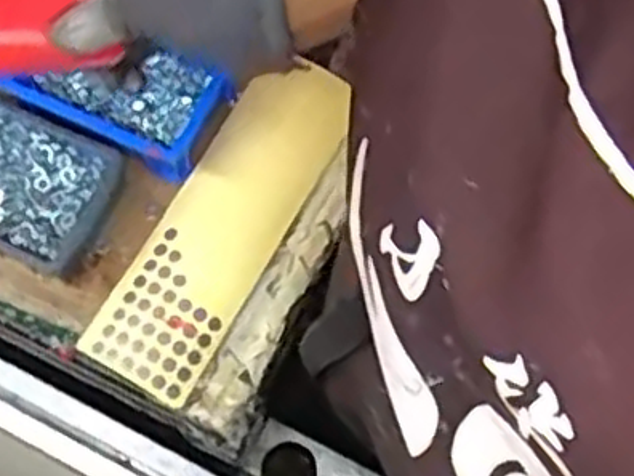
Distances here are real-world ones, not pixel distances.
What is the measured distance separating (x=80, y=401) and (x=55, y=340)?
0.04m

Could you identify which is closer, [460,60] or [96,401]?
[460,60]

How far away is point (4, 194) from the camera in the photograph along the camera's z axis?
65.8cm

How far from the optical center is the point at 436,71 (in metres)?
0.28

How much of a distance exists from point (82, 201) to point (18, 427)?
0.534 ft

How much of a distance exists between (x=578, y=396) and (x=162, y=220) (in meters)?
0.47

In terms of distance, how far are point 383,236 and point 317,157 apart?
15.69 inches

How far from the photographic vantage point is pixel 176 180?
0.69m

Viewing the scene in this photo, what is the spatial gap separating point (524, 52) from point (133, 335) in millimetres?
435

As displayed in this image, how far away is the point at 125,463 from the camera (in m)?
0.66

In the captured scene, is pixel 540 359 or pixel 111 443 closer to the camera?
pixel 540 359

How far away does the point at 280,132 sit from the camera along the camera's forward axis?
2.276 ft

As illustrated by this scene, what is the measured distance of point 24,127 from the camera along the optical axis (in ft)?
2.20

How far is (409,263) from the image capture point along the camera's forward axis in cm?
29.2

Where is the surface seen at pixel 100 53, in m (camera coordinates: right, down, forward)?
(-0.107, -0.091, 0.475)

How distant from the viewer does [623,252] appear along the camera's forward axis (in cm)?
22.5

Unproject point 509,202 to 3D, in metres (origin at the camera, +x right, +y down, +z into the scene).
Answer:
(0.050, -0.009, 0.255)

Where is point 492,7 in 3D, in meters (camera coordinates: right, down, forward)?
(0.047, -0.062, 0.263)

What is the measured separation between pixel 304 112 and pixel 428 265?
0.42 meters

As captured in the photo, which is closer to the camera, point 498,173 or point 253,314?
point 498,173

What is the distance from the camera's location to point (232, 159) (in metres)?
0.69
